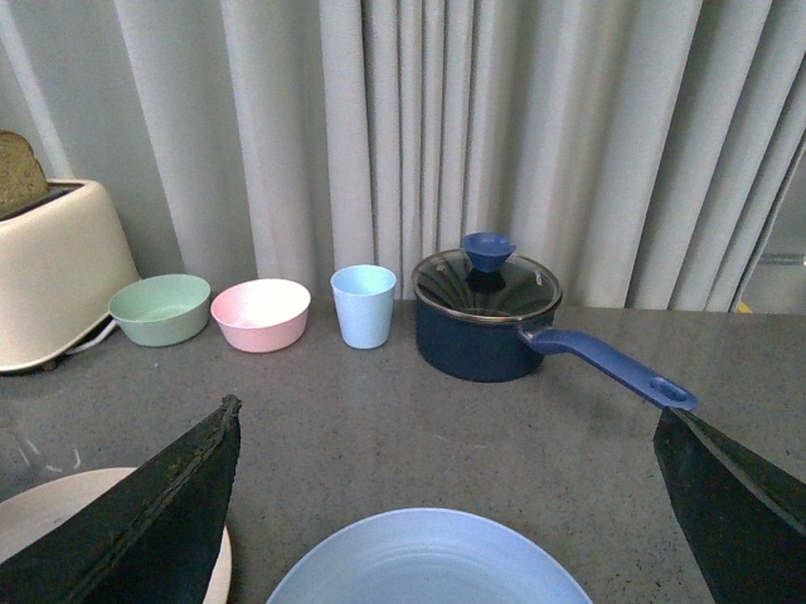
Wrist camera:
<question>Is the long blue handle at (622,368) inside 60 cm of the manipulator's finger tips?
[A] No [B] Yes</question>
<answer>B</answer>
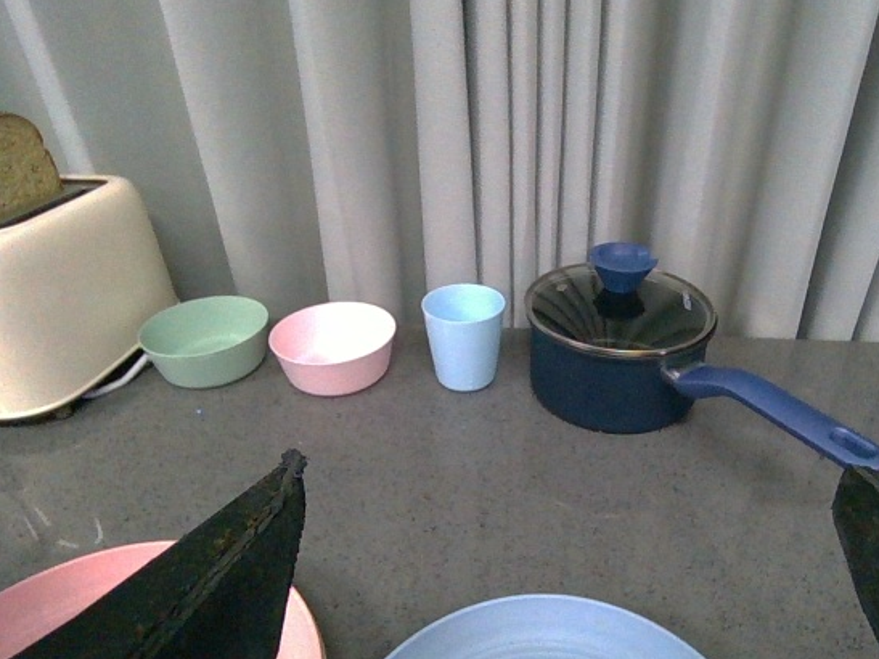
<question>Is the light blue round matte plate at (532,653) inside 10 cm of the manipulator's finger tips?
[A] Yes [B] No</question>
<answer>B</answer>
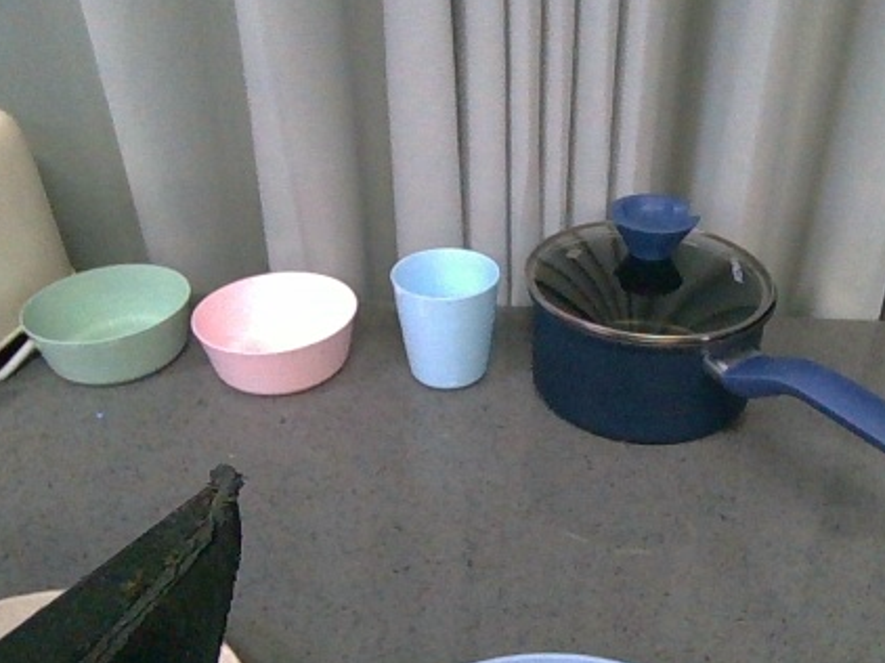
<question>Is the long blue handle at (877,420) inside 30 cm of the manipulator's finger tips?
[A] Yes [B] No</question>
<answer>B</answer>
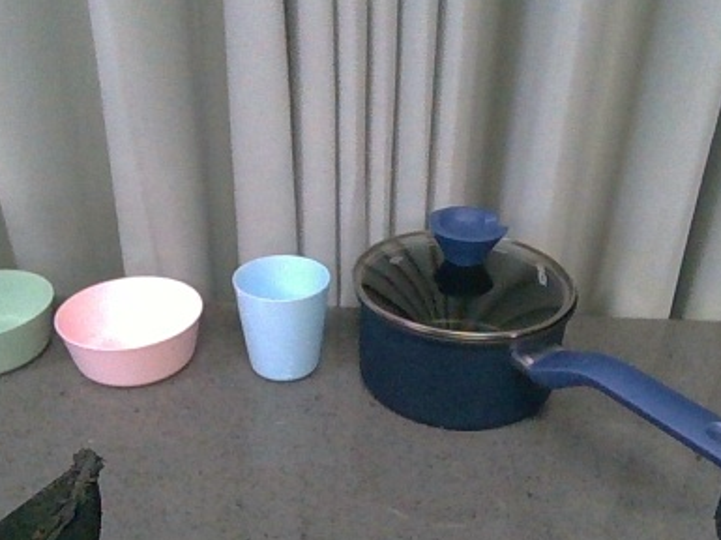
<question>Is the long blue handle at (557,368) inside 80 cm of the manipulator's finger tips?
[A] No [B] Yes</question>
<answer>B</answer>
